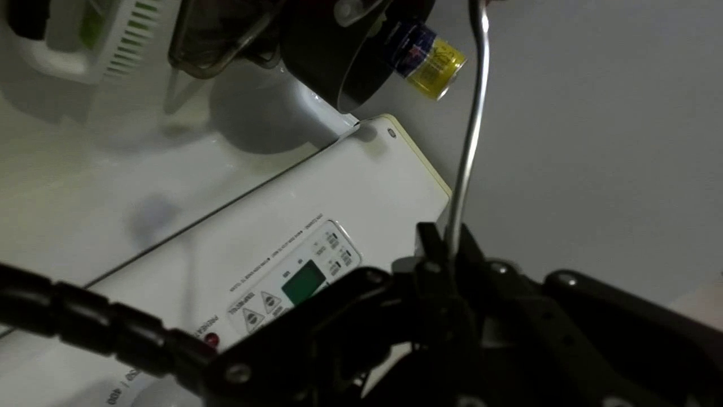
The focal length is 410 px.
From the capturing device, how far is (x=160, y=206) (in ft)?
1.155

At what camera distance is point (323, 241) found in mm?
368

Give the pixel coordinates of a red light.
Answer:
(211, 339)

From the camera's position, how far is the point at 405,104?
58.4 centimetres

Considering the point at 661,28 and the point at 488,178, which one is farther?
the point at 488,178

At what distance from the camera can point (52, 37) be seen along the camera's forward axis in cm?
23.1

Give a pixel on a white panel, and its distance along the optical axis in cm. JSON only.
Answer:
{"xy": [361, 175], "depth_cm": 46.3}

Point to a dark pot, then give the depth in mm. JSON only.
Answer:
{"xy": [319, 53], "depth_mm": 361}

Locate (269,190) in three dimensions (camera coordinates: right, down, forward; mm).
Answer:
(-83, -13, 364)

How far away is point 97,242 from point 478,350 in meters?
0.310

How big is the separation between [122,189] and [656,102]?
54.7 cm

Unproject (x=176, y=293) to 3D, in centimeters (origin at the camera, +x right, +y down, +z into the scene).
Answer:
(-11.9, 5.5, 26.2)

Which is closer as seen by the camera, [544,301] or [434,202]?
[544,301]

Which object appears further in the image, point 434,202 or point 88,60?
point 434,202

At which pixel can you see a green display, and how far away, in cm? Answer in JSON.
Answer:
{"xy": [304, 282], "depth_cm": 33.1}

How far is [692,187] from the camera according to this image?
475mm

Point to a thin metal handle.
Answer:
[474,135]

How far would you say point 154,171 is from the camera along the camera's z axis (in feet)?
1.197

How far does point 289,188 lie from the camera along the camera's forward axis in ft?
1.235

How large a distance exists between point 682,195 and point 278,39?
0.481 m

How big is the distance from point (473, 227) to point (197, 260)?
17.09 inches

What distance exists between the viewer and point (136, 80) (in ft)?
1.079
